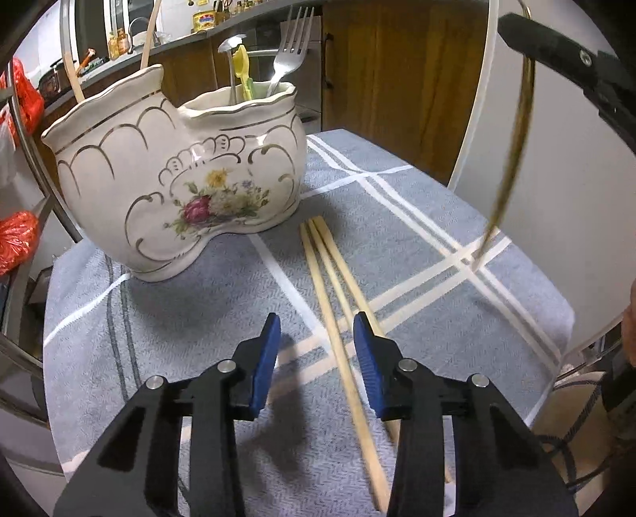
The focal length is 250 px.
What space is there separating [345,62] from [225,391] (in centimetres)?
59.4

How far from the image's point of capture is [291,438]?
9.6 centimetres

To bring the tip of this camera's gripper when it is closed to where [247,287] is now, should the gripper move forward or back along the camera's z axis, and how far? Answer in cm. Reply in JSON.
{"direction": "forward", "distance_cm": 2.1}

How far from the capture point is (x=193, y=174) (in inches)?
4.68

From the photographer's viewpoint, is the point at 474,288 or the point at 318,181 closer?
the point at 474,288

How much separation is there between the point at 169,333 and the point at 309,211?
13.8cm

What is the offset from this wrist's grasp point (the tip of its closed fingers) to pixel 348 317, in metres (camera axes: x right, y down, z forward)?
(0.020, -0.003, 0.006)

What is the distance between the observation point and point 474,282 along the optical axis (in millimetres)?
150

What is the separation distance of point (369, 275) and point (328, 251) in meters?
0.033

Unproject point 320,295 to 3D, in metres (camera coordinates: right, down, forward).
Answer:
(0.003, 0.020, 0.144)

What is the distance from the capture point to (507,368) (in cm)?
10.9

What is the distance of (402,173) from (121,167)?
0.240 m

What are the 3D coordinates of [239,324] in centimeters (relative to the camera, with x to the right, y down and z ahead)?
(-4.4, 3.7, 13.5)

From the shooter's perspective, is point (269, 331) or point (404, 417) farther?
point (269, 331)

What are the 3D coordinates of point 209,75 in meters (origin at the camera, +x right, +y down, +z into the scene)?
(-0.623, -1.095, 1.036)

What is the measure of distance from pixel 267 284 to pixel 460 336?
4.95 inches

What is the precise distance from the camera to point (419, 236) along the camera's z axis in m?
0.178

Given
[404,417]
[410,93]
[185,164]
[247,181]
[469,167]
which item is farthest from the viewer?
[410,93]

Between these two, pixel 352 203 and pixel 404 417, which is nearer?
pixel 404 417

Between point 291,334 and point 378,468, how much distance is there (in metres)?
0.088

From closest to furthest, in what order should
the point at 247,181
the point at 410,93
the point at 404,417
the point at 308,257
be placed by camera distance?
the point at 404,417 → the point at 247,181 → the point at 308,257 → the point at 410,93

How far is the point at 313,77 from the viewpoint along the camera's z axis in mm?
507

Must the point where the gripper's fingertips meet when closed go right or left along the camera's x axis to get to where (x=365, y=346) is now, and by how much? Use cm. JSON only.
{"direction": "right", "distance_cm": 2.1}

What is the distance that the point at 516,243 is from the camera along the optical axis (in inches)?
8.94

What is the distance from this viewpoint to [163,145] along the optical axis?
98 millimetres

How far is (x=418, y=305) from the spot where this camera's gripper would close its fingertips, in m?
0.066

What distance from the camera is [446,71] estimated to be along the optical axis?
10.01 inches
